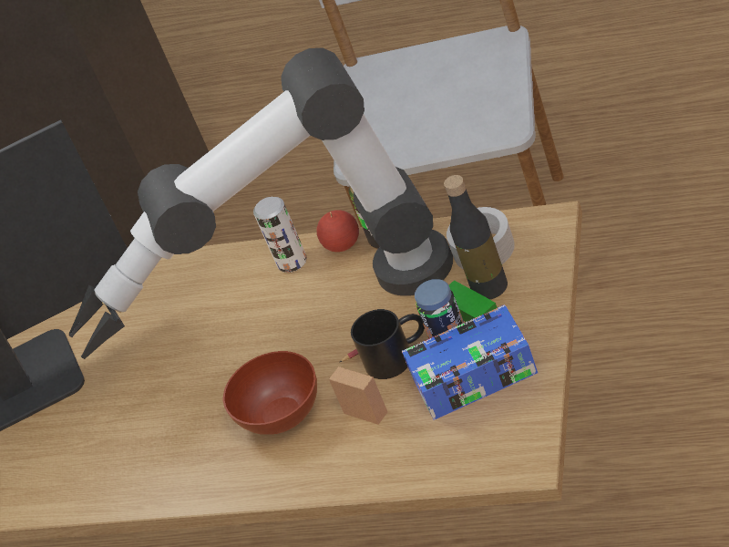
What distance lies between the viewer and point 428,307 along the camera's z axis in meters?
2.903

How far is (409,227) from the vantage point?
3018 mm

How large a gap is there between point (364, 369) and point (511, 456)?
0.323 meters

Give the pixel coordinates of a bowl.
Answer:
(272, 392)

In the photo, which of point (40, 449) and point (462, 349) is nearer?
point (462, 349)

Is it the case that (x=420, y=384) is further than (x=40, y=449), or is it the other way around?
(x=40, y=449)

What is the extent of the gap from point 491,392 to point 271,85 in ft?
7.986

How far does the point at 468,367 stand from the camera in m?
2.862

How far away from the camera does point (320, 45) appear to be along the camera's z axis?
206.94 inches

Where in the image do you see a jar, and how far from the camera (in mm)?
(437, 307), 2903 mm

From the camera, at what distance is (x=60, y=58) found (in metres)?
4.322

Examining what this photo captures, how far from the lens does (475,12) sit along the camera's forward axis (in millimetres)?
5160

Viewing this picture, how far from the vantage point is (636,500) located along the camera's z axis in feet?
12.610

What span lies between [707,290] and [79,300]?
159.8cm

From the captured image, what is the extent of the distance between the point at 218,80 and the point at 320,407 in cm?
242.9

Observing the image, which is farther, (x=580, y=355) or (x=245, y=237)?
(x=245, y=237)

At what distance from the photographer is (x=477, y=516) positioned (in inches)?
154.74

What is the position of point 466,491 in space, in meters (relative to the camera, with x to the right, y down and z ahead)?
(0.147, 0.317, 2.780)

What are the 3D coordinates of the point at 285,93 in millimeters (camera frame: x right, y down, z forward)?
(-118, -270, 2873)
